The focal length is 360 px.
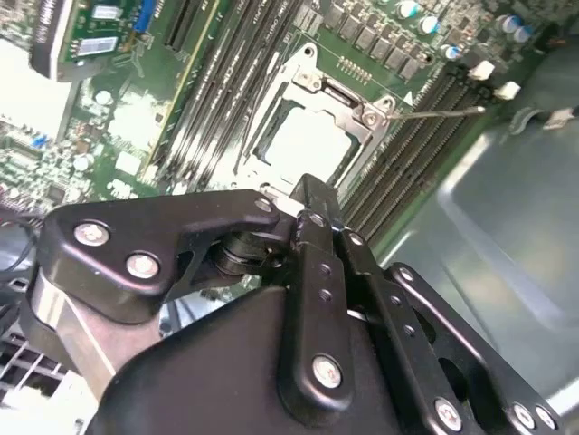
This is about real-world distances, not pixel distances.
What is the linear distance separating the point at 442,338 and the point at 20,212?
0.907ft

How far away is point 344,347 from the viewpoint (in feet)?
0.229

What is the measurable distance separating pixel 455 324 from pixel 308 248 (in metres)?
0.049

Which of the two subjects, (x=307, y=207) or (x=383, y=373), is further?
(x=307, y=207)

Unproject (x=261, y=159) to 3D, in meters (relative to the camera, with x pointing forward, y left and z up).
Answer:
(0.230, 0.017, 0.036)

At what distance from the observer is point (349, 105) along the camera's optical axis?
21.7 centimetres

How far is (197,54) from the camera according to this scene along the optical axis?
180 millimetres

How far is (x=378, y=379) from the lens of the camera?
0.248ft

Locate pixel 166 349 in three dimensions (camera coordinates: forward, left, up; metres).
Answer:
(0.061, 0.021, -0.023)

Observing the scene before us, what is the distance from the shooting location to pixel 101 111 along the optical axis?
0.719 feet

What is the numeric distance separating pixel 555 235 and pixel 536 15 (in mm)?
129

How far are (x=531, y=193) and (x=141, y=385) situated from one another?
194 mm

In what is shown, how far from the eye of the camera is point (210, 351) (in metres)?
0.064

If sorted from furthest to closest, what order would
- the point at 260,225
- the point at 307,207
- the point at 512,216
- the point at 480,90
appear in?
the point at 480,90 > the point at 512,216 > the point at 307,207 > the point at 260,225

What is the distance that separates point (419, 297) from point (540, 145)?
136mm

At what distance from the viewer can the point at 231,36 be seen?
199 millimetres

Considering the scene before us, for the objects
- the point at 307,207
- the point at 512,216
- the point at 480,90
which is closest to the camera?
the point at 307,207

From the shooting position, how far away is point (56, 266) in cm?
6.6

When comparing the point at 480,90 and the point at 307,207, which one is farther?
the point at 480,90

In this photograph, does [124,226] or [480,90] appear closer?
[124,226]

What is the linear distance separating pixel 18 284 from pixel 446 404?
283 mm

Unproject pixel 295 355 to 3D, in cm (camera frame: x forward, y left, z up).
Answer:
(6.4, -0.1, -2.5)

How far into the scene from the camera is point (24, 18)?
0.640ft
